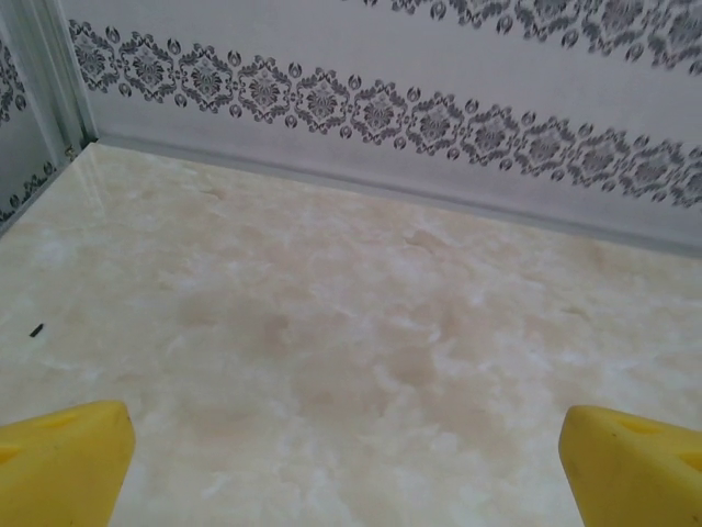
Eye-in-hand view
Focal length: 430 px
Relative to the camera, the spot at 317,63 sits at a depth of 0.410 m.
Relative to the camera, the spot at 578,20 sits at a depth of 0.361 m.
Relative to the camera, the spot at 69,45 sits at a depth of 0.416 m.
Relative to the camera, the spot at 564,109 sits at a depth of 0.418 m.
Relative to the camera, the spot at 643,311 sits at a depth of 0.412 m.
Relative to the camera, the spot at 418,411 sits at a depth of 0.309 m.
